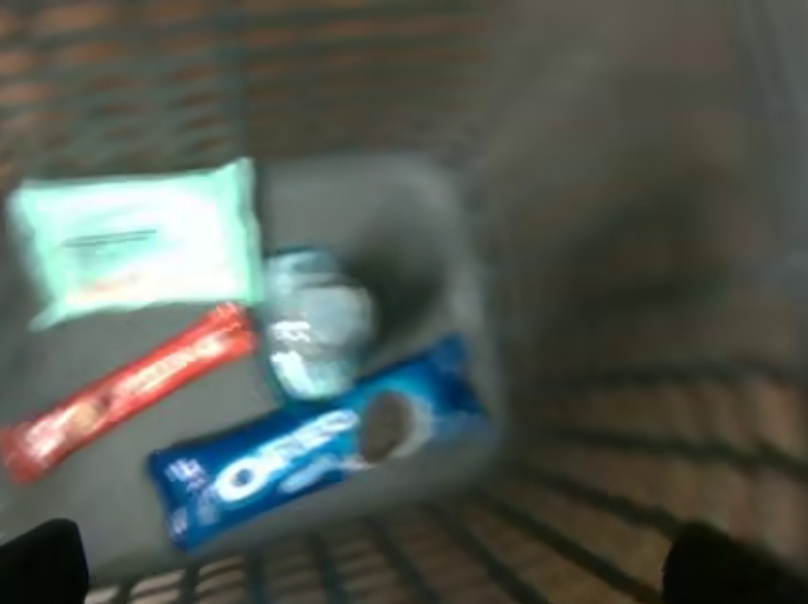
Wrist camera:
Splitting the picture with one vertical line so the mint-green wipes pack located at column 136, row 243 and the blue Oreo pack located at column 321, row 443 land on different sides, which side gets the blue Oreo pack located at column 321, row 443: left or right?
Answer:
right
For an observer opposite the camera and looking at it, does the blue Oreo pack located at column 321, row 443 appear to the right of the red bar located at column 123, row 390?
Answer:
no
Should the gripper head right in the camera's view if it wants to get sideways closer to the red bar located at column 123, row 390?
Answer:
no
